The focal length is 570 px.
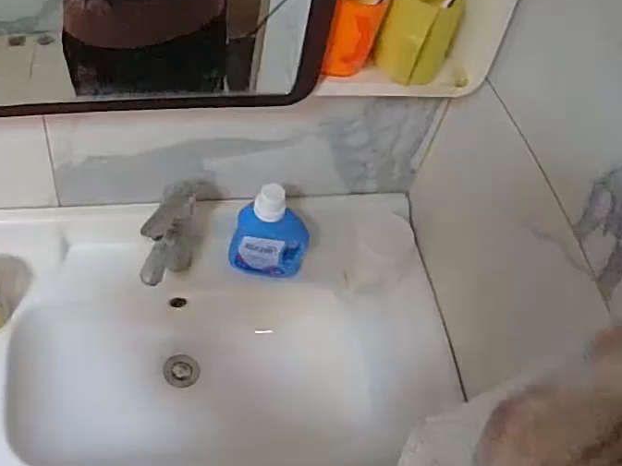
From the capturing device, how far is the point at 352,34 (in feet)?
1.92

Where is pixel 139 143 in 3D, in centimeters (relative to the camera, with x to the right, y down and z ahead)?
(-23.4, -12.4, 75.6)

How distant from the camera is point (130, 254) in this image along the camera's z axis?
0.85 metres

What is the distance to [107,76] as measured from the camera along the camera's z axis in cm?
104.4

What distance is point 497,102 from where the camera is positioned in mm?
711

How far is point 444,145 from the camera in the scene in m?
0.85

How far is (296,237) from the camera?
0.85 metres

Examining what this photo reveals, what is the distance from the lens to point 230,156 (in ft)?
2.71

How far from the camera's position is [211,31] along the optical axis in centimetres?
101.8

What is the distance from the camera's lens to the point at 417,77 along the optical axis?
664mm
